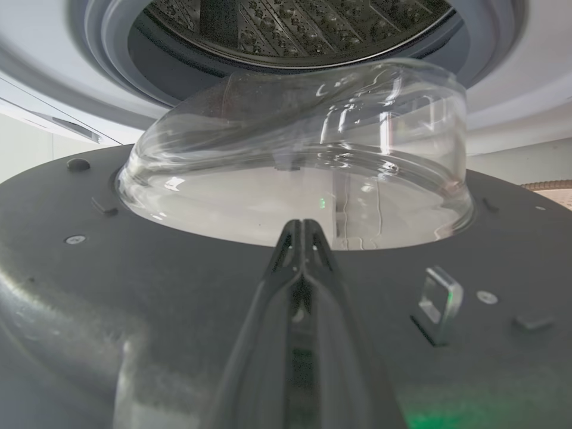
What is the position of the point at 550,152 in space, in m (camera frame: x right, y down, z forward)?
(0.415, -0.098, 0.436)

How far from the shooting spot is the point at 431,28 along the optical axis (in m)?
0.31

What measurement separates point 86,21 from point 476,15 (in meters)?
0.25

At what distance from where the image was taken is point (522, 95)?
0.924ft

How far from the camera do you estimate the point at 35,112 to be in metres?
0.33

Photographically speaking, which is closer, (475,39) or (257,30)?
(475,39)

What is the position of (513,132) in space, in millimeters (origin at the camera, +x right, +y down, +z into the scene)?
(293, -106, 362)

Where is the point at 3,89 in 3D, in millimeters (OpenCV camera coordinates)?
(-251, -112, 259)

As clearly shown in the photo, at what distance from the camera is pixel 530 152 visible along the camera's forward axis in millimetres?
467

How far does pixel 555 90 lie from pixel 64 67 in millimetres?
436

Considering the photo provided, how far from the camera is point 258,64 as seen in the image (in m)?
0.44

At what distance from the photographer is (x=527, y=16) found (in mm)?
177

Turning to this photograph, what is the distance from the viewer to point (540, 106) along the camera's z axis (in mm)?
284

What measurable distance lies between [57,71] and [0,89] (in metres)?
0.06

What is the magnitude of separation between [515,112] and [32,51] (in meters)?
0.45

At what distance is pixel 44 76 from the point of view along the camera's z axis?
260 mm

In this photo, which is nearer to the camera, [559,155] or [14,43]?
[14,43]

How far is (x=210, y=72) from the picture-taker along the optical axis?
39.3cm

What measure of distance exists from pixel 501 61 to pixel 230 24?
15.99 inches

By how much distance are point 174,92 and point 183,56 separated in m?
0.05
